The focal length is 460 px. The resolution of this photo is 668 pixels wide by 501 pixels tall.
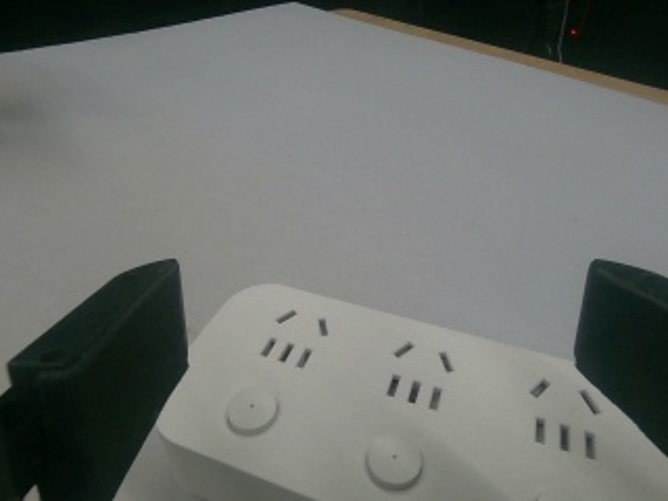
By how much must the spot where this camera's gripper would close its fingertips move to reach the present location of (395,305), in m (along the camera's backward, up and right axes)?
(-0.092, -0.018, 0.020)

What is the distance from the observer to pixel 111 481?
63 millimetres

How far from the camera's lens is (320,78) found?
1.435 feet

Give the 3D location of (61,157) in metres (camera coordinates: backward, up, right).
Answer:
(-0.311, 0.065, -0.189)

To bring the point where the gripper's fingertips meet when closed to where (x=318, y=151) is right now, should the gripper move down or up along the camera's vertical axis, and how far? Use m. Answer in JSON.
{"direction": "up", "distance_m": 0.077}

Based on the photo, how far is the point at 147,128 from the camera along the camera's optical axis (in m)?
0.347

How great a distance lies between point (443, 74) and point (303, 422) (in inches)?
16.13

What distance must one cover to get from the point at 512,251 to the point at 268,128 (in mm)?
205

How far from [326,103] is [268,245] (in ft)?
0.643

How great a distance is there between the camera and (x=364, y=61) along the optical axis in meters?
0.476

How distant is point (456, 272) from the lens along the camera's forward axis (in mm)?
222

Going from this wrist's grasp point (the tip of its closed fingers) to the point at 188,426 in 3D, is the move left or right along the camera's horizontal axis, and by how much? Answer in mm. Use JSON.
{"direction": "left", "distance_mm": 48}

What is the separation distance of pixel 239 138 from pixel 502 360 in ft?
0.843

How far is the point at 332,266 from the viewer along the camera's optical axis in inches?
8.87

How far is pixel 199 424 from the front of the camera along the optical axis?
0.126 meters

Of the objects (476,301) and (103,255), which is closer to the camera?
(476,301)

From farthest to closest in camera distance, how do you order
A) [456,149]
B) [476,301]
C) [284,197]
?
[456,149]
[284,197]
[476,301]

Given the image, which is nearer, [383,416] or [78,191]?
[383,416]

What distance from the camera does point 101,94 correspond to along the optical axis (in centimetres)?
40.2

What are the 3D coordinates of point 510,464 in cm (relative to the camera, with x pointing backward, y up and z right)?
(-11.8, -5.6, 4.6)

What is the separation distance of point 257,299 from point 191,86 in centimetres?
32.4

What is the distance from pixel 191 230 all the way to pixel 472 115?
24.7 centimetres

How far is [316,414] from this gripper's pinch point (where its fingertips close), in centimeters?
4.5

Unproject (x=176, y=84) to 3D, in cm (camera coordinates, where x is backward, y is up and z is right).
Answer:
(-42.2, 15.6, -14.8)

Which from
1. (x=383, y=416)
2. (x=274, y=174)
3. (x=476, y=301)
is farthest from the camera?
(x=274, y=174)

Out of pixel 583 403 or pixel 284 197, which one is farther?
pixel 284 197

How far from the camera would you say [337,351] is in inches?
5.75
